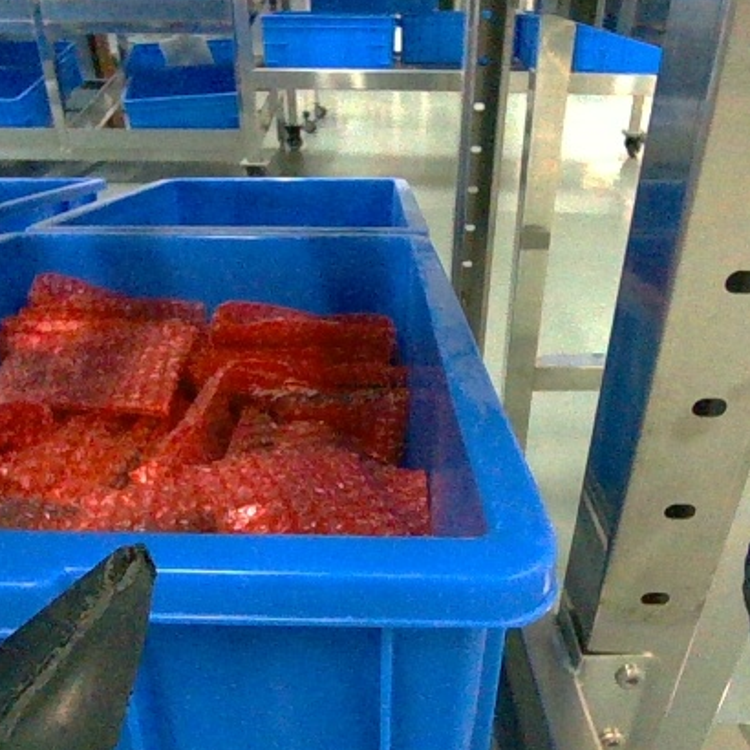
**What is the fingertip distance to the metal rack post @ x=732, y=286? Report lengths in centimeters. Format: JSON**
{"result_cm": 19.2}

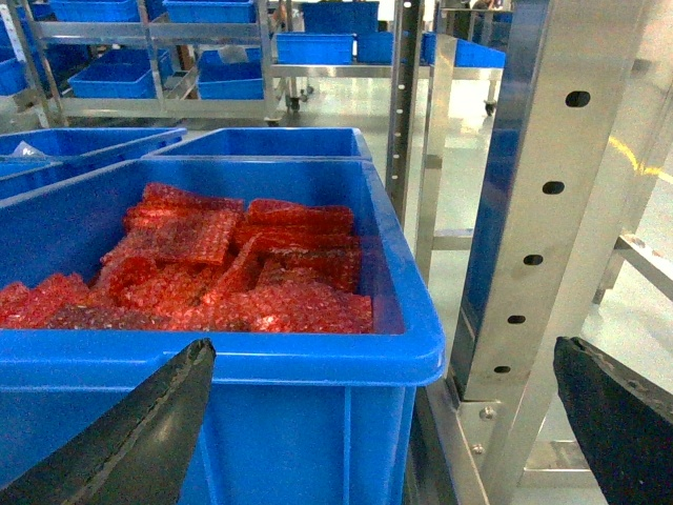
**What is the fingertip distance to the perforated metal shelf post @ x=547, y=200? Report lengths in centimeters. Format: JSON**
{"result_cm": 19.3}

